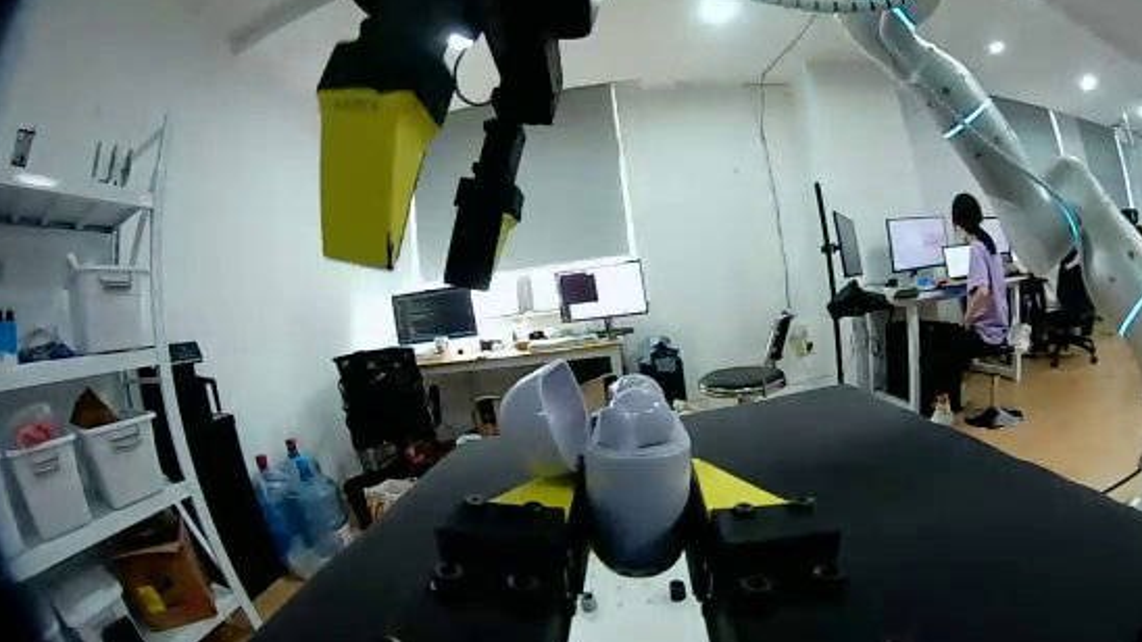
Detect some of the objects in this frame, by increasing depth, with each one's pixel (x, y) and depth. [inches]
black office chair: [749, 382], 66.5 in
wooden desk: [503, 359], 87.9 in
computer monitor: [847, 238], 89.4 in
computer monitor: [957, 259], 92.3 in
computer monitor: [915, 242], 97.9 in
computer monitor: [419, 317], 104.8 in
computer monitor: [609, 290], 108.7 in

